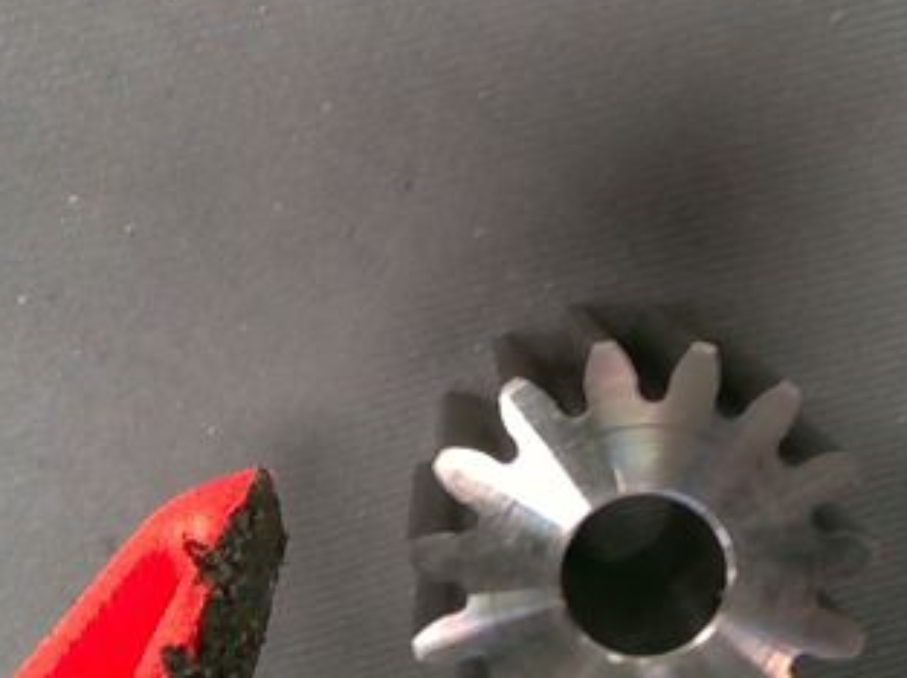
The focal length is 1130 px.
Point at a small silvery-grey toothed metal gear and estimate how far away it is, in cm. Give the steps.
Pixel: (604, 598)
Edge pixels: (415, 564), (838, 577)
Size in pixels = sqrt((838 - 415)**2 + (577 - 564)**2) = 423 px
Actual size ~ 3.7 cm
Depth = focal length * actual size / size in pixels = 1130 * 3.7 / 423 = 9.9 cm
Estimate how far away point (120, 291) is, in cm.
11.7
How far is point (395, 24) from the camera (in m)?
0.117
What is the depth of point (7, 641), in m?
0.119
